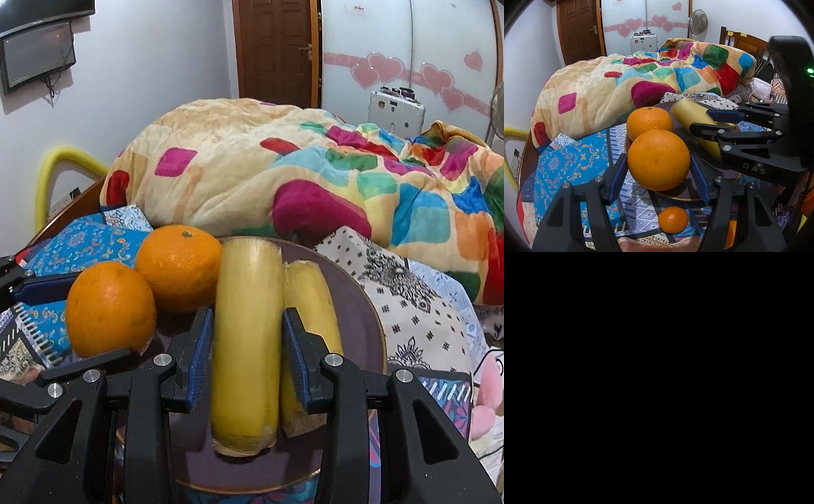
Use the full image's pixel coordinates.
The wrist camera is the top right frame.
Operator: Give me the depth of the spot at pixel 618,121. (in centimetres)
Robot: About 37.0 centimetres.
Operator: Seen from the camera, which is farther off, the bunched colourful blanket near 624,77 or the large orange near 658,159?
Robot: The bunched colourful blanket.
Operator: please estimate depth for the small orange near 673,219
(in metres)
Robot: About 0.091 metres.
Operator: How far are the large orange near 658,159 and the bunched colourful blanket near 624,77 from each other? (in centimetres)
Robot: About 37.4 centimetres.
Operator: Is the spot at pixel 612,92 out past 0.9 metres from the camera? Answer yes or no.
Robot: No.
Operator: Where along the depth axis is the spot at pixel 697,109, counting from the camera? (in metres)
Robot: About 0.163 metres.
